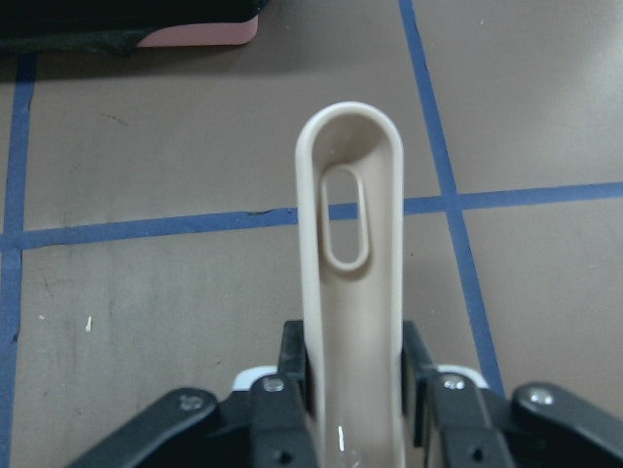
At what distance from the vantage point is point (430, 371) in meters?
0.120

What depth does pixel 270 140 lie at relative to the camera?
0.267 metres

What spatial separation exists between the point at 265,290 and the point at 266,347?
29 millimetres

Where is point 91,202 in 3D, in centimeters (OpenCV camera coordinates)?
(-12.4, -1.6, 24.7)

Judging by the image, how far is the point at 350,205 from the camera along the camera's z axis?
257 millimetres

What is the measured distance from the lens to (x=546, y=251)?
0.846 ft

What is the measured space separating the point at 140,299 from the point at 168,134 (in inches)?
3.80

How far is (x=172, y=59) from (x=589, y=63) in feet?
0.893

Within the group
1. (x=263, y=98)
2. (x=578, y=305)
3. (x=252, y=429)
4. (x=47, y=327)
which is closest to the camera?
(x=252, y=429)

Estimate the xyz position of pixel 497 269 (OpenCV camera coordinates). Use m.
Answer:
(0.099, 0.020, 0.252)

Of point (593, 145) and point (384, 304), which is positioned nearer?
point (384, 304)

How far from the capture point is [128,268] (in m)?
0.237

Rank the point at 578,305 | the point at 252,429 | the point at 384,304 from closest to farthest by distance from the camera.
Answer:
the point at 252,429 → the point at 384,304 → the point at 578,305

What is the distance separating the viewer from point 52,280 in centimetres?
23.2

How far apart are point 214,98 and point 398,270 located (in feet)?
0.600

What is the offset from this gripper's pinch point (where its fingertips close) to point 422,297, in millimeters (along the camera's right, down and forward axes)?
(44, -4, 85)

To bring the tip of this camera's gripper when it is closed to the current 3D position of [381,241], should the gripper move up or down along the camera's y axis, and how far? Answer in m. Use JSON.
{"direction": "up", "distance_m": 0.036}

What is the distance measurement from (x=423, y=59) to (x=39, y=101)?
0.235 meters

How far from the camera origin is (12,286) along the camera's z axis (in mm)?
230

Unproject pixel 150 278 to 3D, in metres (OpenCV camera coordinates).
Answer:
(-0.088, 0.024, 0.237)

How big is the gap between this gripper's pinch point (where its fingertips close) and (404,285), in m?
0.093

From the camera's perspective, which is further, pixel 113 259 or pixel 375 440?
pixel 113 259

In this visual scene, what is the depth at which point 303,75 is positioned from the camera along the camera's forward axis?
28.4 cm

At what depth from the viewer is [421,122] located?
279 mm

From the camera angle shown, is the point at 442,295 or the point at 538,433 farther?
the point at 442,295

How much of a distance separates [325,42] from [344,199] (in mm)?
110

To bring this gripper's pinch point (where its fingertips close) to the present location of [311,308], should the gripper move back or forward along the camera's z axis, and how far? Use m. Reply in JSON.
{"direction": "back", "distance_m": 0.025}
